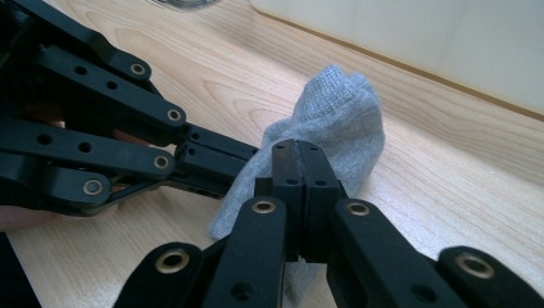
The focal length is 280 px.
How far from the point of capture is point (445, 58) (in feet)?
0.494

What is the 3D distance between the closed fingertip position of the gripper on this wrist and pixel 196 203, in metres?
0.057

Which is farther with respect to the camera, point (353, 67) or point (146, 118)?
point (353, 67)

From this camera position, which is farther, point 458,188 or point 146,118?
point 458,188

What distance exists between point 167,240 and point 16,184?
0.068 m

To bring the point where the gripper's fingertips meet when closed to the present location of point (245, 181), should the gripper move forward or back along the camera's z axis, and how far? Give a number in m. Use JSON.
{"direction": "back", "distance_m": 0.021}

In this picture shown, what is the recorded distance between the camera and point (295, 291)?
3.79 inches

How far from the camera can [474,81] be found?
150mm

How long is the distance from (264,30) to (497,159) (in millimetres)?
174

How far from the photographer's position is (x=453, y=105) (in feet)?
0.506

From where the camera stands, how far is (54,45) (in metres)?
0.097

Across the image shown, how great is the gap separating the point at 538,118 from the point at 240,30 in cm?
19.8

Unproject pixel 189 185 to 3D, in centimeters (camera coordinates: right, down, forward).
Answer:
(-3.3, 1.2, 11.2)

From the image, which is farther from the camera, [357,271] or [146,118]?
[146,118]

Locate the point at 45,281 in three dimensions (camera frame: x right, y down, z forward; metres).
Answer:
(-0.104, 0.059, 0.128)

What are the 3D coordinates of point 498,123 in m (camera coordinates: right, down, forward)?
(0.119, -0.016, 0.144)

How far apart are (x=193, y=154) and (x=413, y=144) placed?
110 millimetres

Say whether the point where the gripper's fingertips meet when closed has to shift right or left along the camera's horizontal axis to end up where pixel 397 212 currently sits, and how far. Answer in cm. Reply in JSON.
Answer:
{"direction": "right", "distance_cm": 4.8}

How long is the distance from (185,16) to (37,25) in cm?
17.5

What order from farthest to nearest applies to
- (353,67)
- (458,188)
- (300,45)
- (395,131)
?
(300,45)
(353,67)
(395,131)
(458,188)

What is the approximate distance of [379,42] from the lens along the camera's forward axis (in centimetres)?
17.3

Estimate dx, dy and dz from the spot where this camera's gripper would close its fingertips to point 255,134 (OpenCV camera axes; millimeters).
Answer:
(-18, -20, 48)

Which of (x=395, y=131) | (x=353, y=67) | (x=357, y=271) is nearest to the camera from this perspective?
(x=357, y=271)

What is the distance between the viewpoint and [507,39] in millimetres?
125

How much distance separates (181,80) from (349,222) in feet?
0.562

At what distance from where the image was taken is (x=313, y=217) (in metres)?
0.072

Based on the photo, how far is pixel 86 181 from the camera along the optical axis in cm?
8.5
